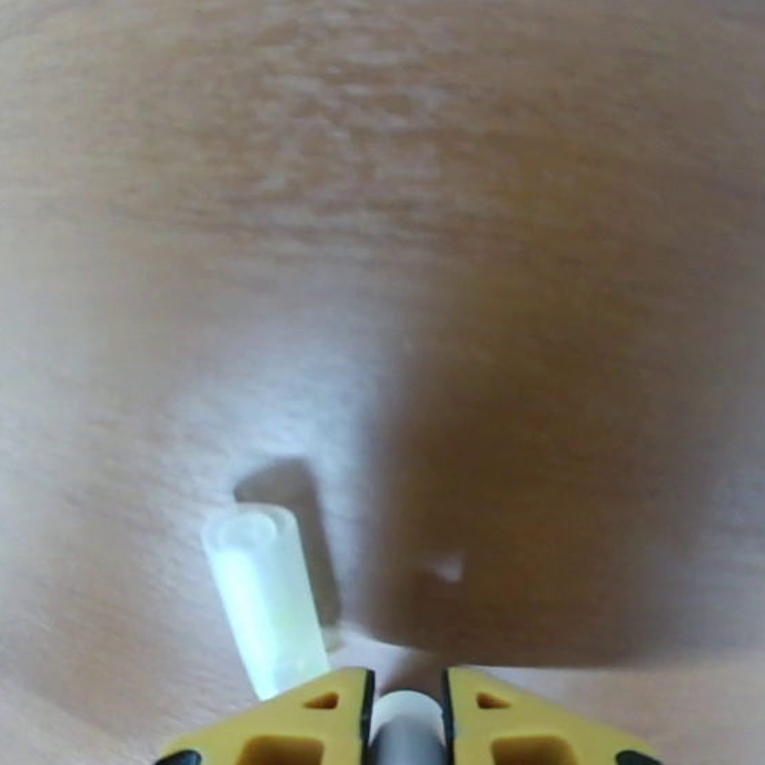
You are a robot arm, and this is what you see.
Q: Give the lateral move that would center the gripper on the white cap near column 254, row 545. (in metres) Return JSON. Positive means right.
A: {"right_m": -0.028}
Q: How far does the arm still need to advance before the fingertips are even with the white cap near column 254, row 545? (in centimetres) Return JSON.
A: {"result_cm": 0.5}
